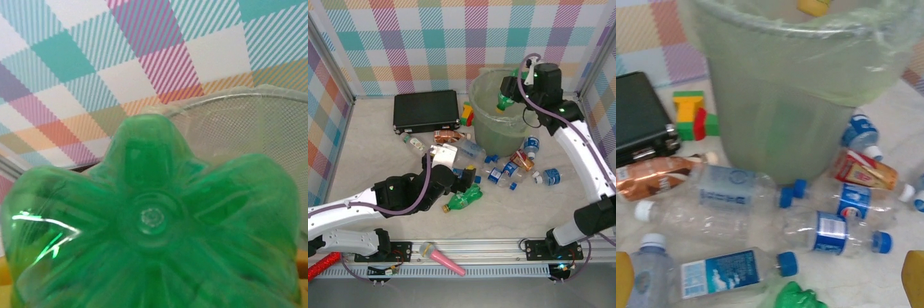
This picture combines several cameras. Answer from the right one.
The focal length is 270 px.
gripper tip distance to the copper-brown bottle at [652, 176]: 35 centimetres
